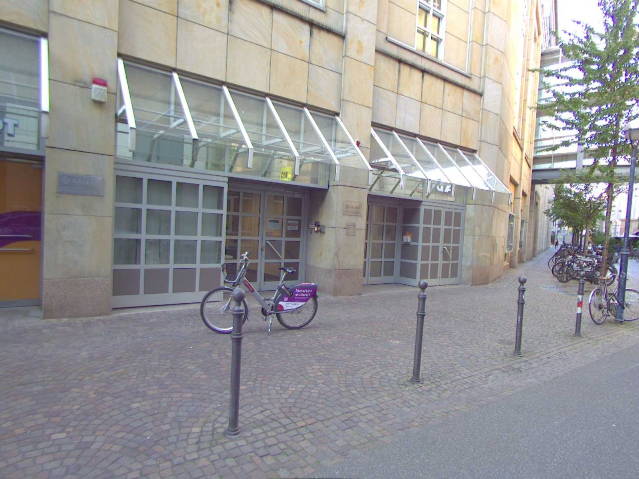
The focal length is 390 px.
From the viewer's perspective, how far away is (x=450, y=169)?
32.8 ft

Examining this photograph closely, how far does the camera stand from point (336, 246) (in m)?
8.66

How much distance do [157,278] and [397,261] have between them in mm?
6840

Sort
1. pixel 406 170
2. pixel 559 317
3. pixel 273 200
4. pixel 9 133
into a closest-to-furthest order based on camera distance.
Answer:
1. pixel 9 133
2. pixel 559 317
3. pixel 406 170
4. pixel 273 200

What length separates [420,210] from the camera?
1081 cm

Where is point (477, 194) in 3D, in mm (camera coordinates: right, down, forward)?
(4717, -1287, 11766)

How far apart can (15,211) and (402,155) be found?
807cm

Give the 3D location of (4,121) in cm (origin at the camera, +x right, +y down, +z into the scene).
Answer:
(-432, -157, 540)

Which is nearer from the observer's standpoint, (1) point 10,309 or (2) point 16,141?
(2) point 16,141

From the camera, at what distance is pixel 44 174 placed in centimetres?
548

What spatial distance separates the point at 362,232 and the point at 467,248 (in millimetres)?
3508

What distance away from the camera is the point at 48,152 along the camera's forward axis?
5.48 metres

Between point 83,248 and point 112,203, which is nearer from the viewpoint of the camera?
point 83,248

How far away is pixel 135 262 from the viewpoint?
6556mm

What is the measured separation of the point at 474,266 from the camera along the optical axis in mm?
11971

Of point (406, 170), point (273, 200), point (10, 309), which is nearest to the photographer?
point (10, 309)

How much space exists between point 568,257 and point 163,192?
1404 centimetres

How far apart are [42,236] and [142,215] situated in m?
1.51

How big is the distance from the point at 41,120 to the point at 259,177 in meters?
4.69

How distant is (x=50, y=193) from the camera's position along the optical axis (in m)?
5.52

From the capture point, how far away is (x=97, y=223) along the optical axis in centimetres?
591

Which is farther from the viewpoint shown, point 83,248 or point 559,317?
point 559,317

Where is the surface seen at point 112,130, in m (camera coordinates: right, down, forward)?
(-3.32, -1.68, 6.30)
